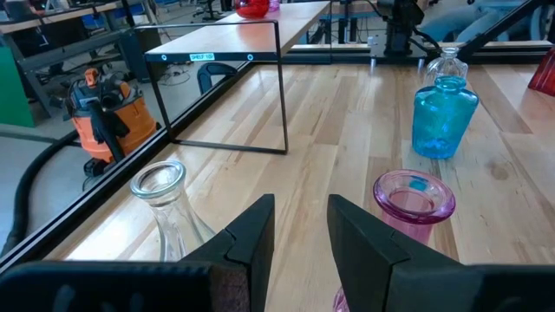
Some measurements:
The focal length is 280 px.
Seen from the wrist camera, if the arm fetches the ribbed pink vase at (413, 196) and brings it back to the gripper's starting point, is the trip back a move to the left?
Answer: yes
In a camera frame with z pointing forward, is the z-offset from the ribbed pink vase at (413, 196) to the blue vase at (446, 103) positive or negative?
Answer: positive
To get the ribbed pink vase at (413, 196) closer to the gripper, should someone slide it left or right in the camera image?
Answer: left
